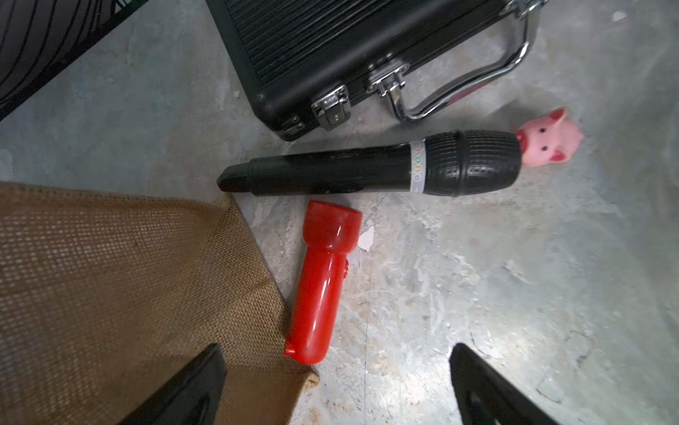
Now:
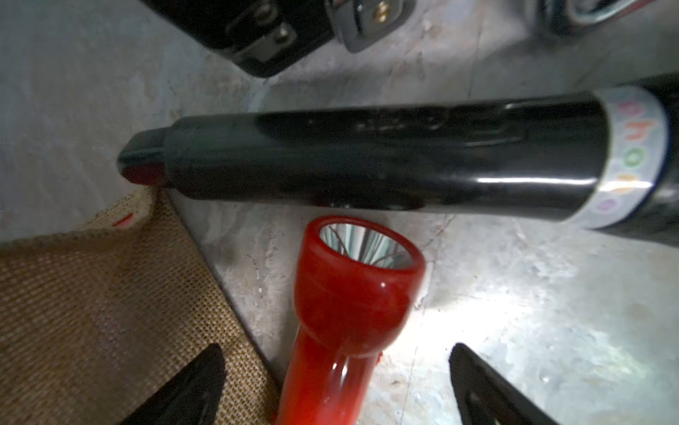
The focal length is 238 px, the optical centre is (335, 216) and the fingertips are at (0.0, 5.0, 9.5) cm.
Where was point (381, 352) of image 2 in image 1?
[344, 256]
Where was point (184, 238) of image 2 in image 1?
[242, 222]
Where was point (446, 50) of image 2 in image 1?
[368, 128]
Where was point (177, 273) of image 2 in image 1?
[238, 238]
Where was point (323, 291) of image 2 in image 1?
[317, 219]
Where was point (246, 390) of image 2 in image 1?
[272, 310]
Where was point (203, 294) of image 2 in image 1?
[251, 251]
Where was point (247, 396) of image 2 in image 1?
[273, 314]
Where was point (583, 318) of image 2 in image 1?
[450, 249]
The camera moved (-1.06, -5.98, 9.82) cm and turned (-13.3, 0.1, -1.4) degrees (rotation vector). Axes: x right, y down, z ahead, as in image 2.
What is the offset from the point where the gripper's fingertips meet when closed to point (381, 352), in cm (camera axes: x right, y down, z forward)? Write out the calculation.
Same point in image 1: (344, 256)
Lens distortion: small
Without the rotation = (344, 256) rotated by (13.3, -0.1, 1.4) degrees = (343, 201)
Disparity in y = 201 - 352 = -151 px
Pixels from centre = 201 - 216 = -15 px
Depth = (focal length * move down - pixels from centre * move ahead) / disparity = (238 * (-5.98) - (-15) * 9.82) / (-151) = (-1423.24 - (-147.3)) / (-151) = -1275.94 / (-151) = 8.4 cm
Right of the camera: about 1.6 cm
Down from the camera: about 4.5 cm
Offset = (right, down, depth) - fingertips = (1.6, 4.5, 8.4) - (0.0, 5.0, 9.5) = (1.6, -0.5, -1.1) cm
Between the fingers? yes
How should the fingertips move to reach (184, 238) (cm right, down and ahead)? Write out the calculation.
Same point in image 1: (242, 222)
Lens distortion: small
Without the rotation = (242, 222) rotated by (13.3, -0.1, 1.4) degrees = (240, 164)
Disparity in y = 164 - 238 = -74 px
Pixels from centre = 164 - 216 = -52 px
Depth = (focal length * move down - pixels from centre * move ahead) / disparity = (238 * (-5.98) - (-52) * 9.82) / (-74) = (-1423.24 - (-510.64)) / (-74) = -912.6 / (-74) = 12.3 cm
Right of the camera = (x - centre x) * depth / focal length = (184 - 335) * 12.3 / 238 = -7.8 cm
Down from the camera = (y - centre y) * depth / focal length = (238 - 216) * 12.3 / 238 = 1.1 cm
Offset = (right, down, depth) - fingertips = (-7.8, 1.1, 12.3) - (0.0, 5.0, 9.5) = (-7.8, -3.9, 2.8) cm
Between the fingers? no
